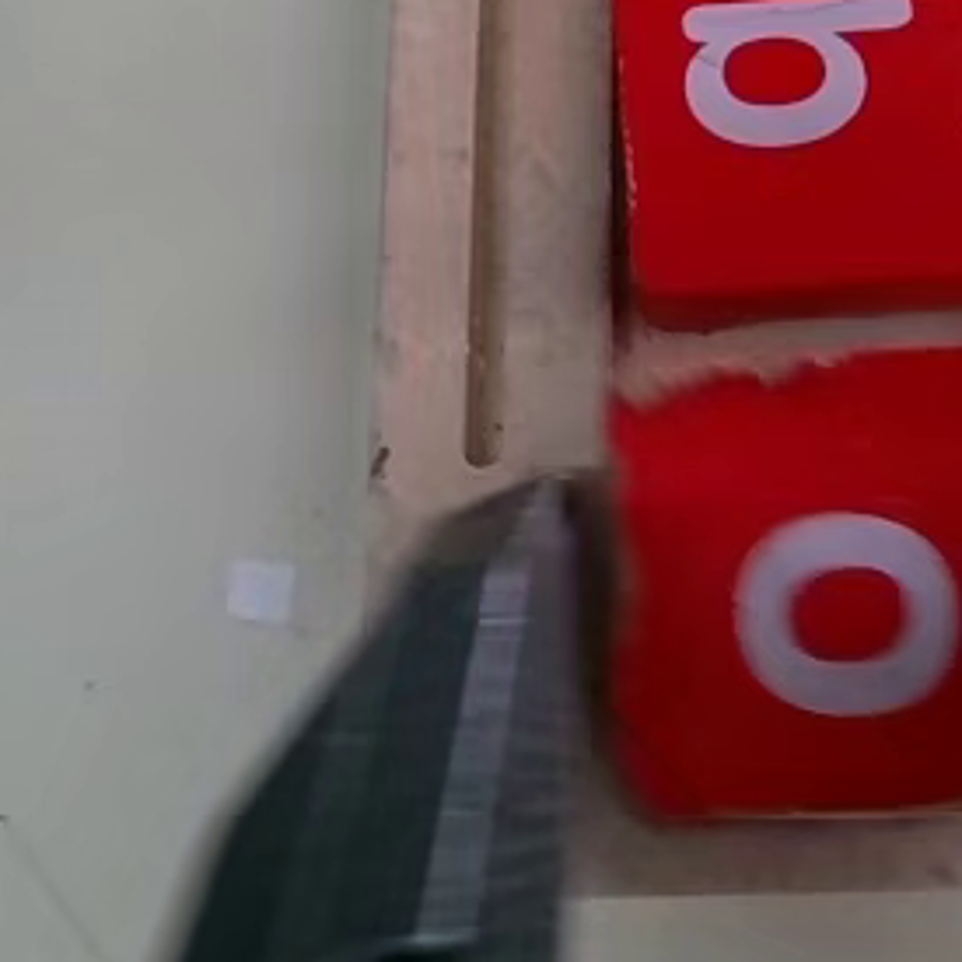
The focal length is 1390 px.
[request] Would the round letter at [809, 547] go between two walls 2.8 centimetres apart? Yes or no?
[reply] Yes
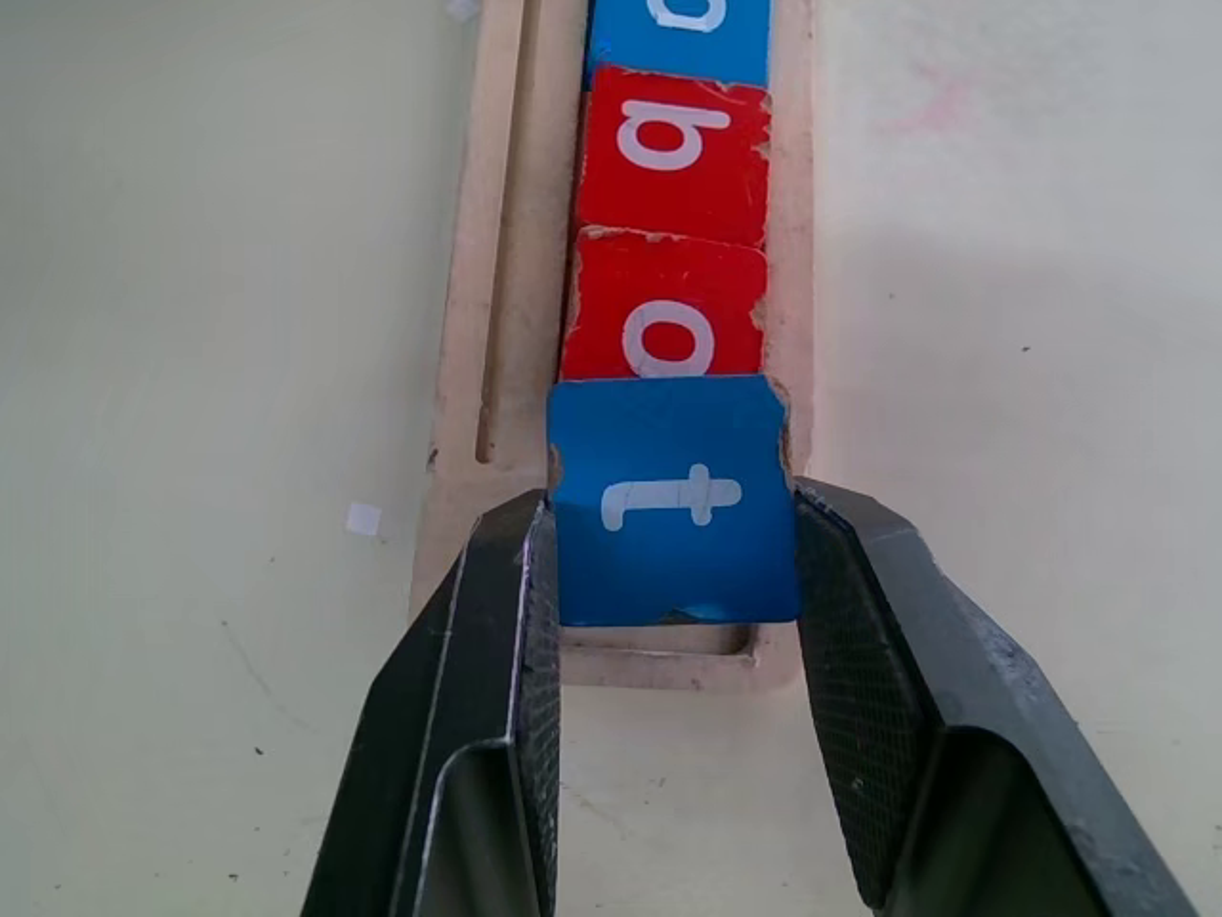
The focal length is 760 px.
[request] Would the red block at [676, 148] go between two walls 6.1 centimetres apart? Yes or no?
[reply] Yes
